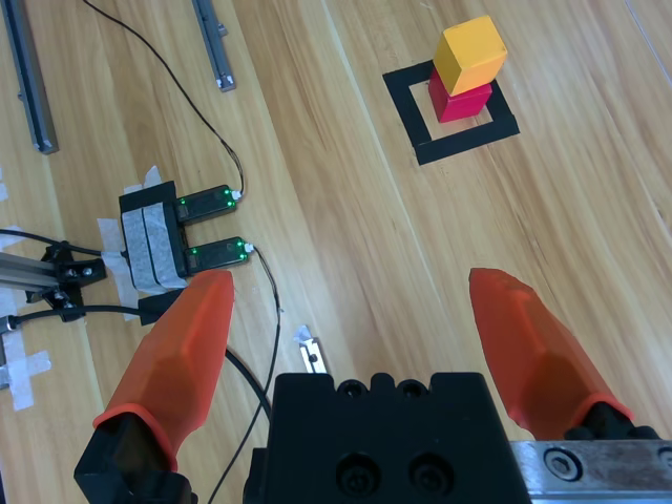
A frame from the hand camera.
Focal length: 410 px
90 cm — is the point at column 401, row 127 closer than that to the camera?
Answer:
Yes
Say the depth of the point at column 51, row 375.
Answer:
37.0 cm
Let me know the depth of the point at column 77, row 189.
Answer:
39.9 cm
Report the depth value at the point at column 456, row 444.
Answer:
6.9 cm
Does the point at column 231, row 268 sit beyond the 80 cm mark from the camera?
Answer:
No
